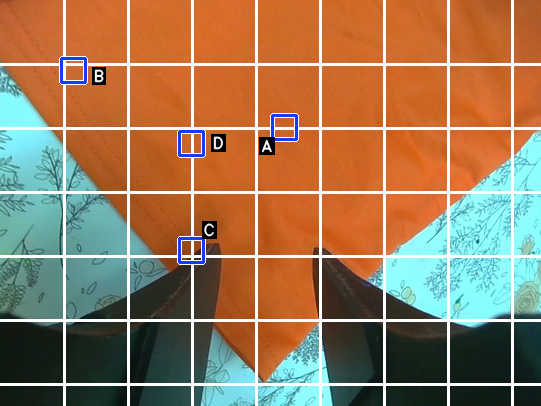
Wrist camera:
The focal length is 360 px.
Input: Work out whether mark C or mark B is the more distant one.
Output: Mark C
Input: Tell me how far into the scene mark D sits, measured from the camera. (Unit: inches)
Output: Roughly 7.4 inches
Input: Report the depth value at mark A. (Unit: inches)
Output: Roughly 8.1 inches
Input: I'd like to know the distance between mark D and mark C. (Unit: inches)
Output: Roughly 2.3 inches
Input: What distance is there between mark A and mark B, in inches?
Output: Roughly 4.3 inches
